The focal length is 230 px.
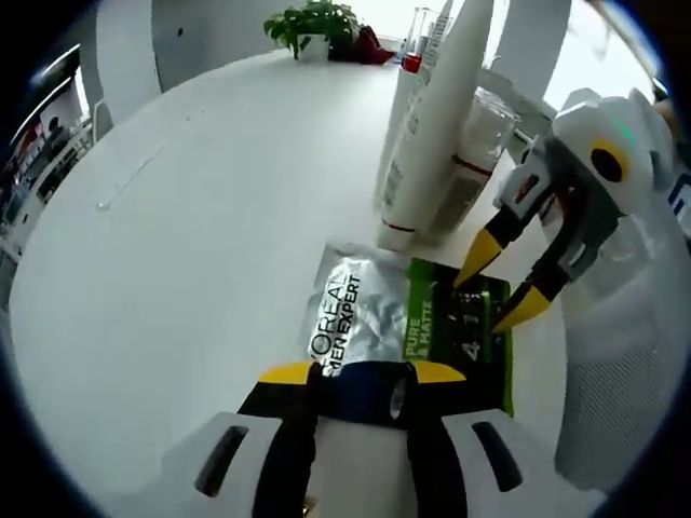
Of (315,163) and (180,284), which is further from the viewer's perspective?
(315,163)

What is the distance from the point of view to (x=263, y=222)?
17.6cm

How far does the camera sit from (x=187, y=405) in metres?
0.094

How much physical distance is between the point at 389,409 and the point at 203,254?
0.560ft

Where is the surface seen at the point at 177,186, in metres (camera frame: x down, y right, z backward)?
(-0.082, -0.194, -0.194)

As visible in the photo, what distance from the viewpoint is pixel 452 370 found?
8.4 centimetres

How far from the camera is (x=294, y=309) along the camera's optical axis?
0.463 ft

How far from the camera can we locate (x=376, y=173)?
226 mm

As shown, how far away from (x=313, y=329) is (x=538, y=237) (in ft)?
0.901

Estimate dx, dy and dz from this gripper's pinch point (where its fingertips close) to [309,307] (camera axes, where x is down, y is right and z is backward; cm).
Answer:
(-2.0, -2.3, -1.9)

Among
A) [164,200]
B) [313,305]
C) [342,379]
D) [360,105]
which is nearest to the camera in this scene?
[342,379]

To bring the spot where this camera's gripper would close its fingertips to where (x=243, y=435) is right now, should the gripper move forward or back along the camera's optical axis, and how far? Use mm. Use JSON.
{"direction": "back", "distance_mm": 76}

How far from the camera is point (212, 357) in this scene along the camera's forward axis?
0.379ft

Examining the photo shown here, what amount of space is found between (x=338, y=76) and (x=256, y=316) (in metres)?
0.645

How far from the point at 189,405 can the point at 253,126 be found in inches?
13.20

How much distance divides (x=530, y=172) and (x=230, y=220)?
234mm

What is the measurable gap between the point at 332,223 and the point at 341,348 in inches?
3.81

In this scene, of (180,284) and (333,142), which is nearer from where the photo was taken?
(180,284)

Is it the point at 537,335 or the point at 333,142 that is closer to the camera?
the point at 537,335

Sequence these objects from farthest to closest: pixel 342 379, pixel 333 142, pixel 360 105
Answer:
pixel 360 105, pixel 333 142, pixel 342 379

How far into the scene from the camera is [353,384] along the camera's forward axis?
117 mm

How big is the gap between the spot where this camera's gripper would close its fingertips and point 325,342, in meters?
0.014

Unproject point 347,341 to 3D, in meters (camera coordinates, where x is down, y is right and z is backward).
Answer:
(0.050, -0.002, -0.133)

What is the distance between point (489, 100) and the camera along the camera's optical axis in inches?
3.39

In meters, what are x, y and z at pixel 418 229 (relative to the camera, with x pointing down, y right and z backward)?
(-0.020, 0.045, -0.146)

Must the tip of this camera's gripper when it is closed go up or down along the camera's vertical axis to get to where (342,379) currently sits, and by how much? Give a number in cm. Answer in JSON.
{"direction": "down", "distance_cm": 1.9}

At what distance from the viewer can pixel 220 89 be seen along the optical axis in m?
0.413
